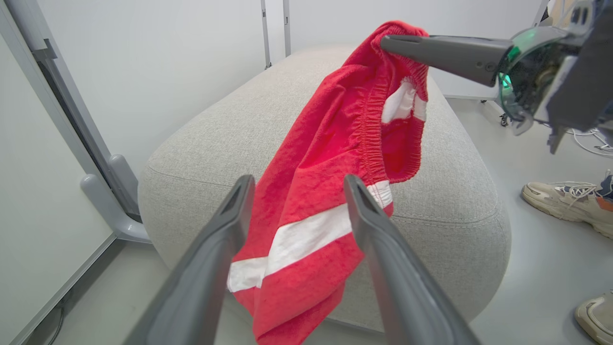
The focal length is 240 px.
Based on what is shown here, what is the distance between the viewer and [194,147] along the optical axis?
1.183 feet

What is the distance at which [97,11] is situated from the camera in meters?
0.466

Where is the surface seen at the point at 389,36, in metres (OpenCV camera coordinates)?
(0.062, -0.094, 0.169)

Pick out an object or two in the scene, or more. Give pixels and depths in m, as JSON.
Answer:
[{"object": "hanging garment", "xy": [330, 158], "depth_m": 0.203}]

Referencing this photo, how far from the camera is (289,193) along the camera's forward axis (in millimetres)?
200

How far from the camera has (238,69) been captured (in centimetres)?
108.5

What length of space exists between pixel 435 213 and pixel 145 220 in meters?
0.428

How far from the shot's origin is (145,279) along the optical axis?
54.9cm

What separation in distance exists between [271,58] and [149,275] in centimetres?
129.1

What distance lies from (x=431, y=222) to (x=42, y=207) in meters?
0.643

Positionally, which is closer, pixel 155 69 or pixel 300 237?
pixel 300 237

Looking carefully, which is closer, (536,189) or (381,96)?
(381,96)

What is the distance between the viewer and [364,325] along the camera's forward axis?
1.135 ft

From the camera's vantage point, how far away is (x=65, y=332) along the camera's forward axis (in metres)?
0.449

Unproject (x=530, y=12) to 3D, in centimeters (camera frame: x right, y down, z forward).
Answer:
(101.7, -68.7, 98.6)

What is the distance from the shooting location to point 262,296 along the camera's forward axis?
0.612ft

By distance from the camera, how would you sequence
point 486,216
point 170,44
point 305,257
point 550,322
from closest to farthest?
point 305,257 → point 486,216 → point 550,322 → point 170,44

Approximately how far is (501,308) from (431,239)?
40.7 centimetres
